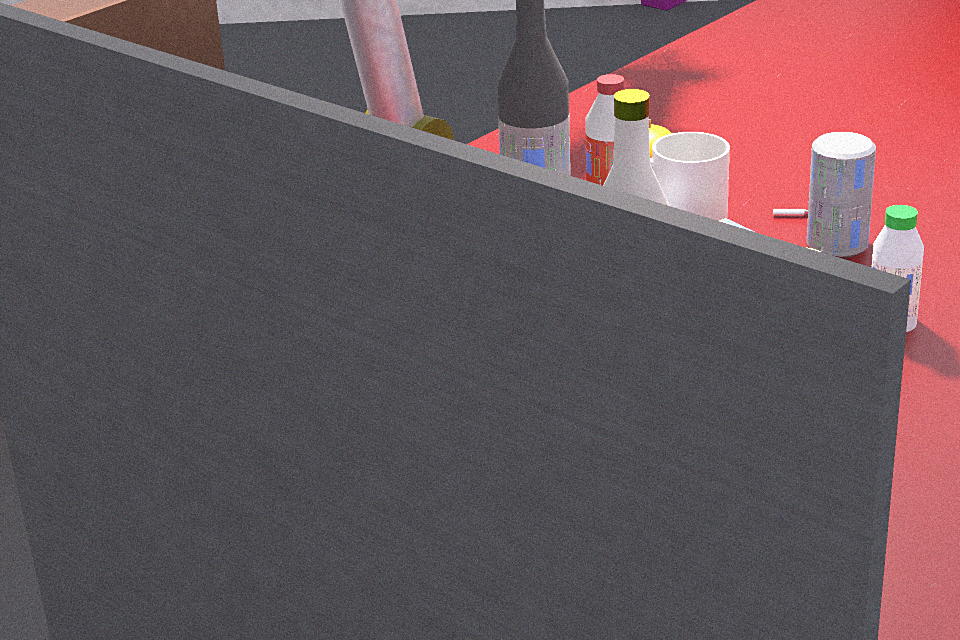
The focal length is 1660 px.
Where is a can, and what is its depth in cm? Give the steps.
Position in the image: (840, 194)
Edge pixels: (809, 192), (871, 197)
Size in pixels = sqrt((871 - 809)**2 + (197 - 192)**2) = 62 px
Real size ~ 6.4 cm
Depth = focal length * real size / size in pixels = 1660 * 6.4 / 62 = 171.4 cm
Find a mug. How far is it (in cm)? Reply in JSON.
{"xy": [693, 172], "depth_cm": 180.7}
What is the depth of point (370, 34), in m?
1.73
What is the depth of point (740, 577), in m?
1.06
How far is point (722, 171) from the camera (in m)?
1.82
